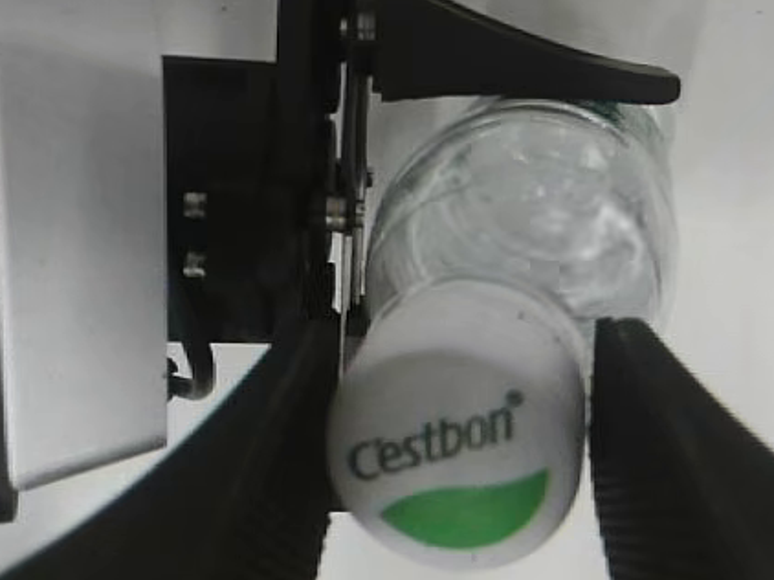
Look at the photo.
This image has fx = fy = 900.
If someone said the bottle located at column 527, row 204 is nearer the camera than the cap located at column 463, row 415, would they be right or wrong?

wrong

Taking image rows numbered from the bottom, is the row of the cap located at column 463, row 415 minus the row of the bottle located at column 527, row 204 negative or positive?

negative

If the robot must leave behind whichever item appears nearer the bottom of the photo, which of the cap located at column 463, row 415 or the bottle located at column 527, row 204 does it take?

the bottle

